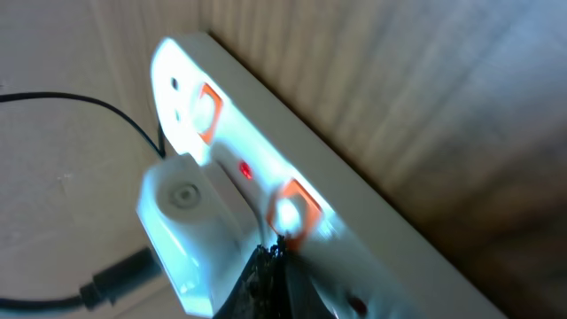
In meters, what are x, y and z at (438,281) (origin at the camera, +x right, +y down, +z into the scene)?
(0.041, 0.032, 0.074)

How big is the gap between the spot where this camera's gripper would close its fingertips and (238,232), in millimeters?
17

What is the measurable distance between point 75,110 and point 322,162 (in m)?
0.440

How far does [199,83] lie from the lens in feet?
0.385

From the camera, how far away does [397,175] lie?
8.4 cm

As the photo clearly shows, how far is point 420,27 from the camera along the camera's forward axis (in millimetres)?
64

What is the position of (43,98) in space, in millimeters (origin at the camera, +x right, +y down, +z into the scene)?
(-307, -77, 368)

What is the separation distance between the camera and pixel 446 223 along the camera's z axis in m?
0.077

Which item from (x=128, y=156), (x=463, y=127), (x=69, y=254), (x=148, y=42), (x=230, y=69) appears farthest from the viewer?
(x=69, y=254)

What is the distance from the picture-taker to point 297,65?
0.100 m

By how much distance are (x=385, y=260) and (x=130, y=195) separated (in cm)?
64.0

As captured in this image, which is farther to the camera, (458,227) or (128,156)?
(128,156)

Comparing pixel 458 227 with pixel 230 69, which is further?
pixel 230 69

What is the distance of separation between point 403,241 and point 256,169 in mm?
51

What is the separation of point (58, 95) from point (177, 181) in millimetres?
394

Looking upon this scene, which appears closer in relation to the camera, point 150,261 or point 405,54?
point 405,54

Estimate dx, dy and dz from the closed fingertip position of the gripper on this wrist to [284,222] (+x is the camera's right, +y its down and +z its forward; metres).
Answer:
(0.002, -0.013, 0.002)

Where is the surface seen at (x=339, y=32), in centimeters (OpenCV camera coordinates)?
(1.7, -3.6, 8.1)

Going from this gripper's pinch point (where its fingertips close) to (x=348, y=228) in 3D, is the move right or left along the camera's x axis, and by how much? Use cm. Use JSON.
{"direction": "right", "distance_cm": 1.9}

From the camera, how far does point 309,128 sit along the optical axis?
0.350 ft

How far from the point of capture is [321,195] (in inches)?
3.37

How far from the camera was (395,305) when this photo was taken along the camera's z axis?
0.237ft

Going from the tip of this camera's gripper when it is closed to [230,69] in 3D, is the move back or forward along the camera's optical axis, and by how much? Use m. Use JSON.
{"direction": "forward", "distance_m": 0.024}

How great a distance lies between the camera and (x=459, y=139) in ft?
0.219

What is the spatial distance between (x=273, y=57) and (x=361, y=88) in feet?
0.132

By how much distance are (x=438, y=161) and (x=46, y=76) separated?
444 millimetres

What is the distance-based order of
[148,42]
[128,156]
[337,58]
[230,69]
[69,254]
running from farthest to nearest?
1. [69,254]
2. [128,156]
3. [148,42]
4. [230,69]
5. [337,58]
